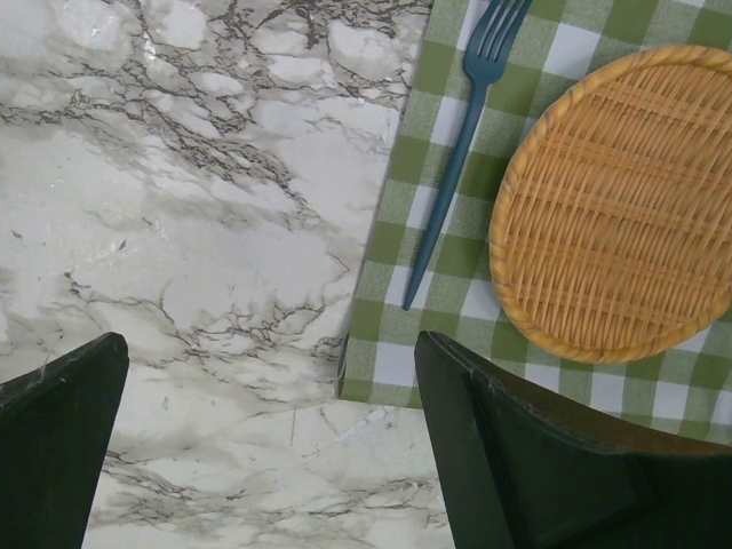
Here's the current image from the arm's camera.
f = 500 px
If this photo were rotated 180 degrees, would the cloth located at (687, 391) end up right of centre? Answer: no
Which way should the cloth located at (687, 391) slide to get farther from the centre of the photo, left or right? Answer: right
